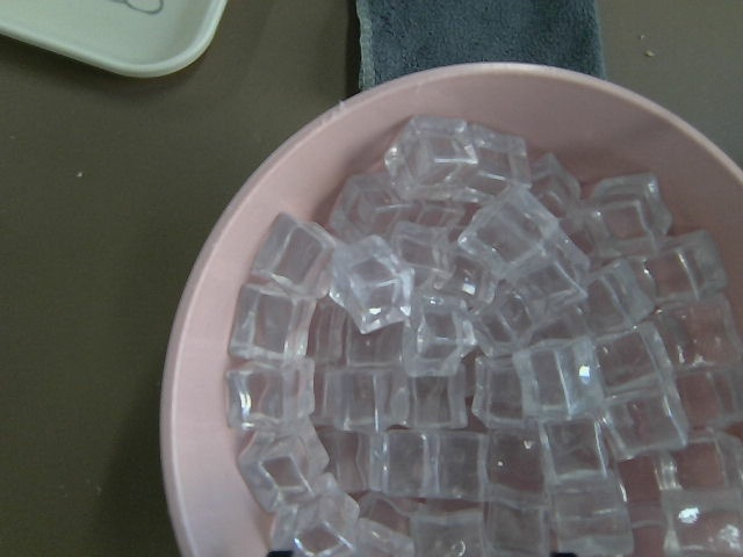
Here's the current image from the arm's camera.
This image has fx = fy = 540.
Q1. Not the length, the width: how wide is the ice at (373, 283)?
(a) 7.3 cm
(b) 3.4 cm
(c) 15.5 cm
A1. (b)

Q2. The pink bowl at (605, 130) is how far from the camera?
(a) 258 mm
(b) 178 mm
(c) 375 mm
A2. (b)

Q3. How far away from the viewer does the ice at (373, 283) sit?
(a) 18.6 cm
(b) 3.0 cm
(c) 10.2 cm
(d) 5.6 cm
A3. (a)

